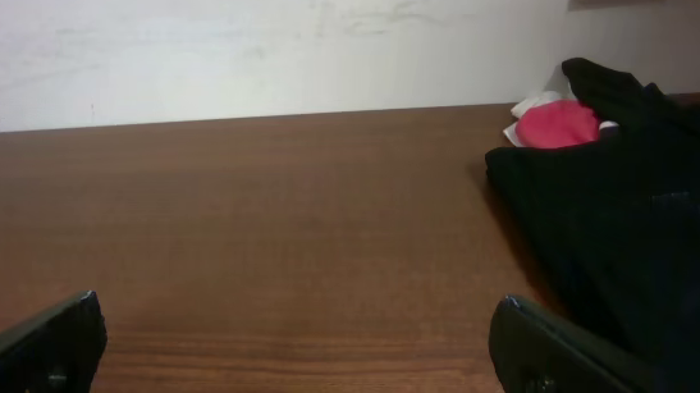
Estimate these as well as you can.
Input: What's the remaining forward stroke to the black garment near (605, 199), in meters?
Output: Roughly 0.252 m.
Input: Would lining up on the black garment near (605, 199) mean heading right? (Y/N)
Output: Y.
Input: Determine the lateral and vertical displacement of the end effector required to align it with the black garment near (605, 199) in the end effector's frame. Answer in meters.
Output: Right 0.275 m, down 0.113 m.
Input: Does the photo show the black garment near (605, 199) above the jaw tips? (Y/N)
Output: Y.
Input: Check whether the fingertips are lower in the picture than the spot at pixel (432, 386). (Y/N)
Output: N.
